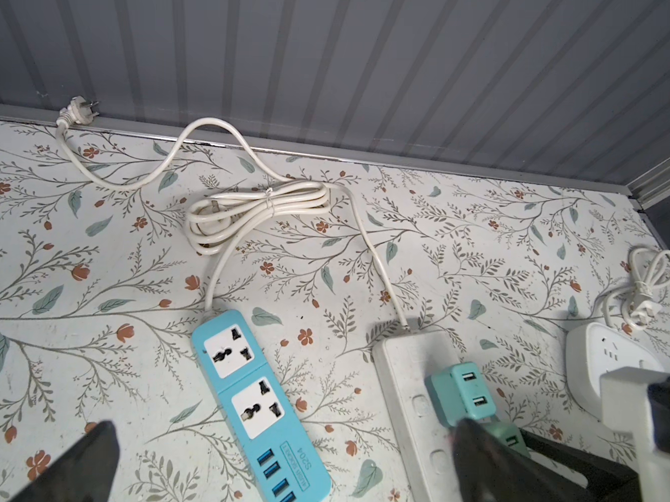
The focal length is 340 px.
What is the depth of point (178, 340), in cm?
31.8
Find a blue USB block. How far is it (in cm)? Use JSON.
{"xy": [292, 479], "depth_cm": 25.8}
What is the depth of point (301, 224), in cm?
41.4
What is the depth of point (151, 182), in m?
0.397
